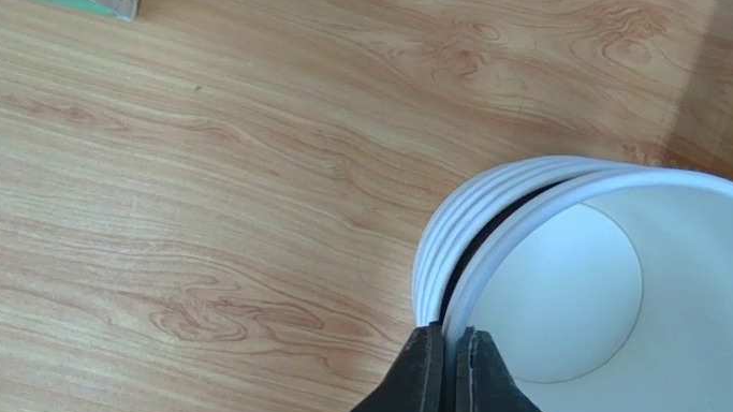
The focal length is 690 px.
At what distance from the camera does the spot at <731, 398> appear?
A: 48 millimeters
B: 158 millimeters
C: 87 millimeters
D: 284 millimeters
B
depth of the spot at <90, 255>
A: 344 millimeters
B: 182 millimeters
A
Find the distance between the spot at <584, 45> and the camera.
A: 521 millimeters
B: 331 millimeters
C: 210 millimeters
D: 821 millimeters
B
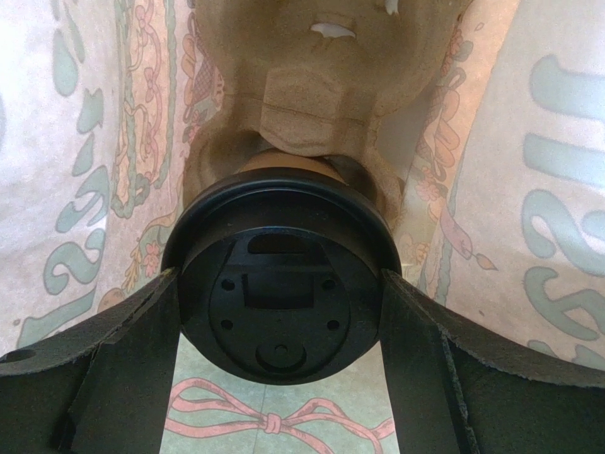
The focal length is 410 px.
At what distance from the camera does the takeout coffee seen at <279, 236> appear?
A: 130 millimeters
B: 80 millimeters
A
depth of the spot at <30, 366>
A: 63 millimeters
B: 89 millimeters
A
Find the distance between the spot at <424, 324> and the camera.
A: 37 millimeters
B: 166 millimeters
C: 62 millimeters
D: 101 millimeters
D
